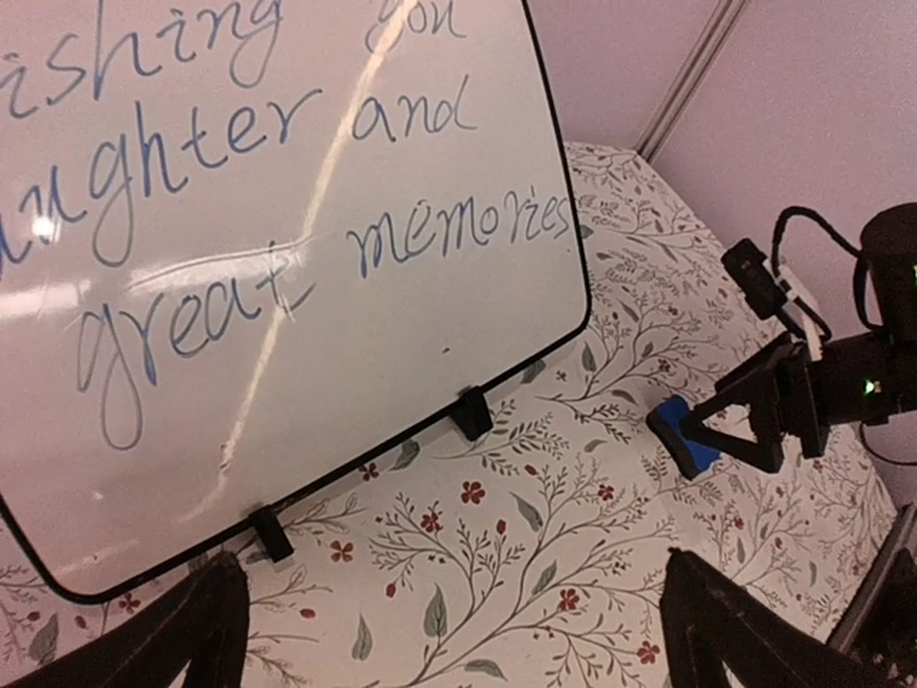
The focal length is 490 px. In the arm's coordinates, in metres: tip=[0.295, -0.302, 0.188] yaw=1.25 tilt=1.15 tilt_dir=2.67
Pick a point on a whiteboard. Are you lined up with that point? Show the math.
Whiteboard: at (288, 215)
Where the gripper would land if lowered straight down: (348, 633)
Gap right in the picture ~ -0.068 m
Gap up in the picture ~ 0.172 m
Picture right, in the arm's axes = (cos(yaw), sin(yaw)) = (cos(1.25), sin(1.25)) = (0.315, 0.949)
Picture up, in the arm's axes = (-sin(yaw), cos(yaw)) = (-0.949, 0.315)
Move = gap right * picture right + gap up * picture up = -0.068 * (0.315, 0.949) + 0.172 * (-0.949, 0.315) = (-0.185, -0.010) m
New position = tip + move = (0.295, -0.302) + (-0.185, -0.010) = (0.110, -0.312) m
Distance to move = sqrt((-0.185)**2 + (-0.010)**2) = 0.185 m
Lined up (within 0.02 m)? 0.185 >= 0.02, so no
